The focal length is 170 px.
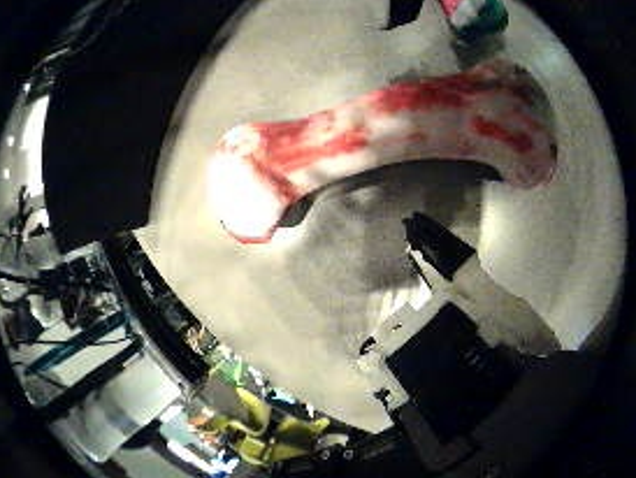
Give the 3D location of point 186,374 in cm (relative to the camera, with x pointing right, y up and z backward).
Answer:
(-19.5, -21.0, -17.6)

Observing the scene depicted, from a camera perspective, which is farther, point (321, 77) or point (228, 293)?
point (228, 293)

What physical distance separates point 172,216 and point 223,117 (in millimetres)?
122

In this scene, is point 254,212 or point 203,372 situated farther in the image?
point 203,372

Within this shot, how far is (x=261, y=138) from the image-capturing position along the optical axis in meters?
0.066

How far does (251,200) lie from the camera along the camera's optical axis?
7.2 cm

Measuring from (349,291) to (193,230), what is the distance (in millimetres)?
150

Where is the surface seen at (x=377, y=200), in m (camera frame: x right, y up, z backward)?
(0.032, 0.021, -0.091)

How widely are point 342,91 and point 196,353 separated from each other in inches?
14.67

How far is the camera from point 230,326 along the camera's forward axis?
6.53 inches

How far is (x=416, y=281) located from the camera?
0.095 meters

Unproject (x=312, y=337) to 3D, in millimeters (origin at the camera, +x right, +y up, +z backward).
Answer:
(-4, -80, -131)

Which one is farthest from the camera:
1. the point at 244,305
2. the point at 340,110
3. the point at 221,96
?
the point at 244,305

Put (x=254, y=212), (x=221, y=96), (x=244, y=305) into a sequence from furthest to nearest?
(x=244, y=305)
(x=221, y=96)
(x=254, y=212)

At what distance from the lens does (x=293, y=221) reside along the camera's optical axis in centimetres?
10.9

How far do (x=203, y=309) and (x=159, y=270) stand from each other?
11.2 cm

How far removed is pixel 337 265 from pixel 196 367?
0.956 ft

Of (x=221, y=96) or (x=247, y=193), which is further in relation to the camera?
(x=221, y=96)

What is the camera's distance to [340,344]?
12.4 cm

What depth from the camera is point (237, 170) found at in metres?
0.070

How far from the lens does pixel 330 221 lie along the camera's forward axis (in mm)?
103

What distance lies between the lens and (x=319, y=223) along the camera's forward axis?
0.105 meters

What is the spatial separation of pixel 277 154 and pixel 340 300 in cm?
9.5
